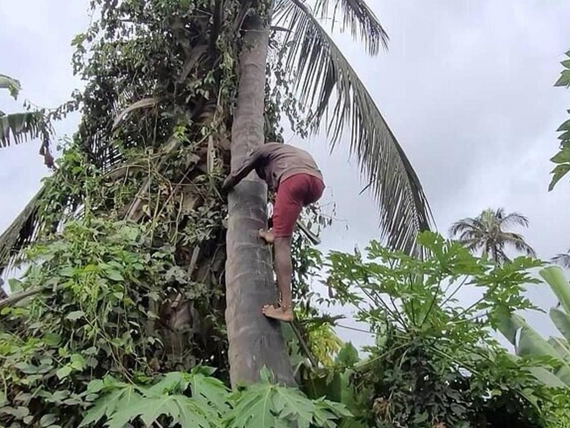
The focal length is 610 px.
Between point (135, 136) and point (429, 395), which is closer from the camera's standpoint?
point (429, 395)

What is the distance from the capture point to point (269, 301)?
3.22 m

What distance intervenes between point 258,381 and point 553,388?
167 centimetres

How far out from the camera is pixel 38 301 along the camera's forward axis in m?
3.18

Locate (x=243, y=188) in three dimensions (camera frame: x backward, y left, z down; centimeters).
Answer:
(-388, 27, -17)

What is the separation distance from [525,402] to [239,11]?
336cm

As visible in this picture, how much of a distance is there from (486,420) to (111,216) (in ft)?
8.56

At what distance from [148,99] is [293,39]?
191 centimetres

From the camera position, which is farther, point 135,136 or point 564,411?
point 135,136

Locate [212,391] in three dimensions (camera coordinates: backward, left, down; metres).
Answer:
(-2.51, 0.30, 0.73)

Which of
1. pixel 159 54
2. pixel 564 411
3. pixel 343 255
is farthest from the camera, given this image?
pixel 159 54

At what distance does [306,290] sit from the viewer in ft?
14.4

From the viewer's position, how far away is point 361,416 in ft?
11.3

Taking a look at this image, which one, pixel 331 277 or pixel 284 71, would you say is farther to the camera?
pixel 284 71

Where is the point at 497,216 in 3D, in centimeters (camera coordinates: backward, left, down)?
(-2614, -895, 11)

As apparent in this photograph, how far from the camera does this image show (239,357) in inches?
117

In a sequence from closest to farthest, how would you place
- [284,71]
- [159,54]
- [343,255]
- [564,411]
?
[564,411] < [343,255] < [159,54] < [284,71]

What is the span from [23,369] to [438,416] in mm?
2097

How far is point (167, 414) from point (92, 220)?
165 cm

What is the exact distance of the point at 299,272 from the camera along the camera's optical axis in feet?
14.5

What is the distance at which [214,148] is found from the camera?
4.40m

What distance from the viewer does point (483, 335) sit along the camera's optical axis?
3509 millimetres

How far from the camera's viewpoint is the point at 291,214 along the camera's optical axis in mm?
3441
